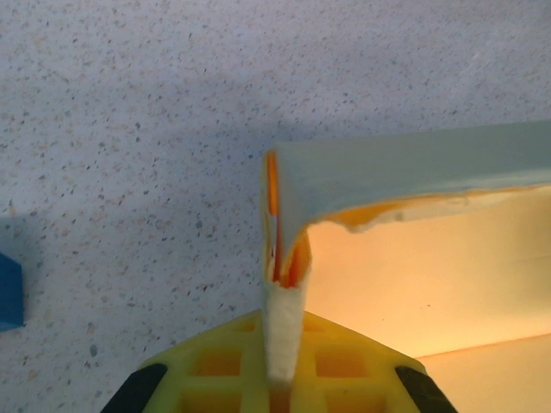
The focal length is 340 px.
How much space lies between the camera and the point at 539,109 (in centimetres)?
34.2

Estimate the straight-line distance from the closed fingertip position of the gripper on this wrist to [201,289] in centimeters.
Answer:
10.7

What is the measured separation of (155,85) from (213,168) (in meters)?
0.082

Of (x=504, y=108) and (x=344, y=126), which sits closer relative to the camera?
(x=344, y=126)

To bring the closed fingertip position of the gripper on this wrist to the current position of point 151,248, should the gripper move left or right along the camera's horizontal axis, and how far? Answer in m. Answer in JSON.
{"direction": "left", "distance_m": 0.074}

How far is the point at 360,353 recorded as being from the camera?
0.068 meters

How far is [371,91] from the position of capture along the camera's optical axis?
0.296 m

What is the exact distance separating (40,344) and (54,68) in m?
0.185

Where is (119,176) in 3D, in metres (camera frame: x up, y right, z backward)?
(0.018, -0.098, -0.209)

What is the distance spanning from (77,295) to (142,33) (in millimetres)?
208

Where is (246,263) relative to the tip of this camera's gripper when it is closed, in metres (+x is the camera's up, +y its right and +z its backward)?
(-0.001, -0.019, -0.110)

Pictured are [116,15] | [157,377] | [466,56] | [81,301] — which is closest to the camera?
[157,377]

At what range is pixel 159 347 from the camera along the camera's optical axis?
173 millimetres

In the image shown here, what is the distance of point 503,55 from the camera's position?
0.373 meters

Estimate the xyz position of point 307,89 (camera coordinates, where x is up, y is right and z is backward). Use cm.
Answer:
(9.7, 2.7, -28.0)

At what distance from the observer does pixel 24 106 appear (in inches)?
8.52

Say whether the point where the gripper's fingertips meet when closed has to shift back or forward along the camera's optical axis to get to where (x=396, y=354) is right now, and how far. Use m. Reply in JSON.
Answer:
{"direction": "back", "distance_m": 0.026}

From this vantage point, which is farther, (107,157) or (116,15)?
(116,15)

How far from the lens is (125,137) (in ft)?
0.731

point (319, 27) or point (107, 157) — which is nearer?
point (107, 157)

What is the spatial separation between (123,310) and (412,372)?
0.159 metres

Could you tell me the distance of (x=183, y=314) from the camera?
182 mm

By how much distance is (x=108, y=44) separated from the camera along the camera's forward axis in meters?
0.255

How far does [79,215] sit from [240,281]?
101 millimetres

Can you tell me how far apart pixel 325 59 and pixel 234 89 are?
0.096m

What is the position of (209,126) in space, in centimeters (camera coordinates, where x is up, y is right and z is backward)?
(5.7, -4.7, -24.1)

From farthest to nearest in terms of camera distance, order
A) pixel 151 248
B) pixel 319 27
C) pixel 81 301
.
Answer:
pixel 319 27, pixel 151 248, pixel 81 301
